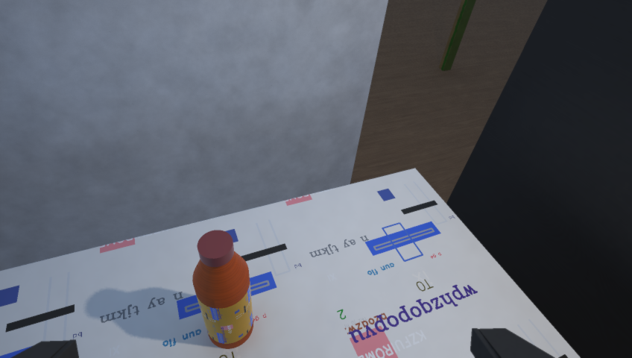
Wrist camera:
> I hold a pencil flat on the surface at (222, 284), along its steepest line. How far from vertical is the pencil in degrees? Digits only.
22
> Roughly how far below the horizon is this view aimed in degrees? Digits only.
44
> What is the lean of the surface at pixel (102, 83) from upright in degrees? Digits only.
0
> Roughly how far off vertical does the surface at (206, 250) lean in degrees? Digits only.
90
